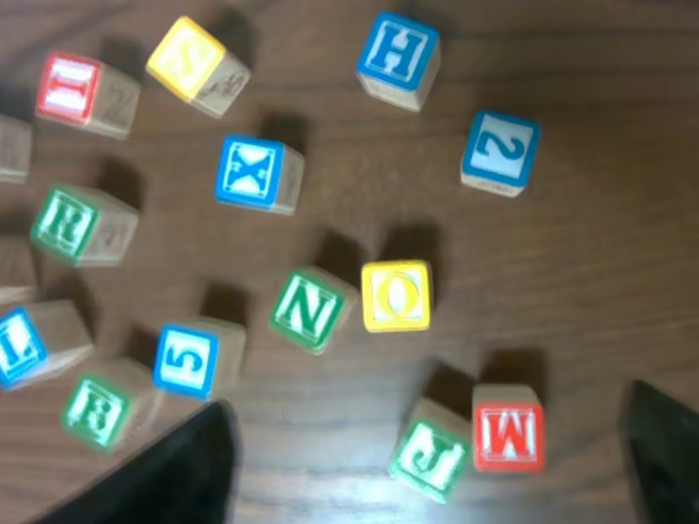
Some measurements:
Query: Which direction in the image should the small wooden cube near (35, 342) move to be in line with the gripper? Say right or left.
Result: right
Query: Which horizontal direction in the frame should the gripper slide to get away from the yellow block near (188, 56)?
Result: right
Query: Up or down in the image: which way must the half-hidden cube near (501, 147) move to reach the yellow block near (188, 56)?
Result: up
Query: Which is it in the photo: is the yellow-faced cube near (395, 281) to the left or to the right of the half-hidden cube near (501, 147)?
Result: left
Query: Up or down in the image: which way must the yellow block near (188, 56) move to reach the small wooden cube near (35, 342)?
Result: down
